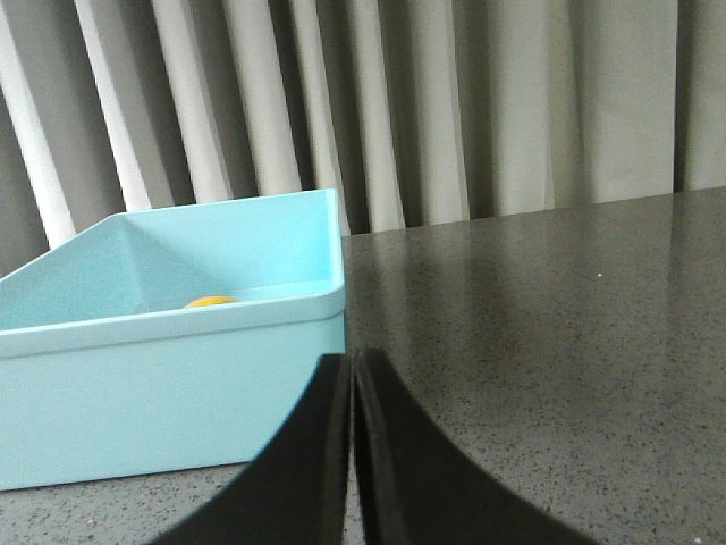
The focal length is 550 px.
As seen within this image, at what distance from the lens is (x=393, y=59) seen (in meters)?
0.746

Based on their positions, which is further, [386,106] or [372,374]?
[386,106]

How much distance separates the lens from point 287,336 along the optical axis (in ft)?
0.959

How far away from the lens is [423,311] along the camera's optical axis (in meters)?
0.508

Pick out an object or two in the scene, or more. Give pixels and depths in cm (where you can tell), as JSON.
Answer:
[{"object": "beetle", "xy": [210, 301]}, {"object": "box", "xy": [170, 385], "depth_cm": 29.9}]

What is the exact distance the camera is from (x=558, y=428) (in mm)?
326

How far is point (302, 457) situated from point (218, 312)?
220mm

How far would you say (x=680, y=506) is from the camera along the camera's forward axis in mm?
260

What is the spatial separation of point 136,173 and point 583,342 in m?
0.594

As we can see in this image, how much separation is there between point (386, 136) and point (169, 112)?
30.1 cm

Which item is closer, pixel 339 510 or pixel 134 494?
pixel 339 510

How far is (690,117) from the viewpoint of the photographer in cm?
77.7

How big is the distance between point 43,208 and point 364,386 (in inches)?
30.98

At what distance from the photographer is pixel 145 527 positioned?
28.4 cm

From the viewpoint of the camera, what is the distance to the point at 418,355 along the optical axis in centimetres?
42.7

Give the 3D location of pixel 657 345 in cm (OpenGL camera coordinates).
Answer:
(21.2, -7.1, -40.5)

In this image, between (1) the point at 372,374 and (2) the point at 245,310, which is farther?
(2) the point at 245,310

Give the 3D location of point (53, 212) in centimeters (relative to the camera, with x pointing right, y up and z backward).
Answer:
(-41.5, 4.6, -75.2)
